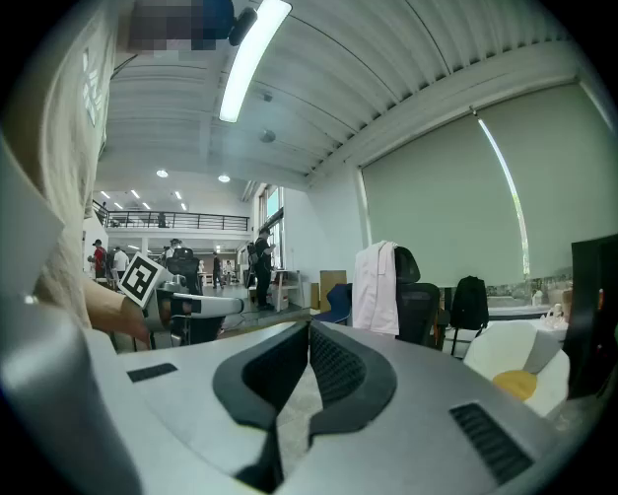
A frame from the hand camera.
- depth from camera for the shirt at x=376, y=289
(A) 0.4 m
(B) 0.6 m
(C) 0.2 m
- B
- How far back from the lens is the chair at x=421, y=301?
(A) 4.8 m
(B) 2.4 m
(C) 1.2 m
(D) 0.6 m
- D
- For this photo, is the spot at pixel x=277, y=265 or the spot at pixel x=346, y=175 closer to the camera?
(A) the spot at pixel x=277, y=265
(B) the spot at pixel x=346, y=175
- B
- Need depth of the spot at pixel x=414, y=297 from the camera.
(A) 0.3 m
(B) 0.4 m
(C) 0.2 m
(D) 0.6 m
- D
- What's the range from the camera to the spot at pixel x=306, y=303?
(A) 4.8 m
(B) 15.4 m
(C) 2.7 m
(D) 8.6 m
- C
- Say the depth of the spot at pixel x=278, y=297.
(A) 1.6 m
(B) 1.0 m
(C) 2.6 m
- C
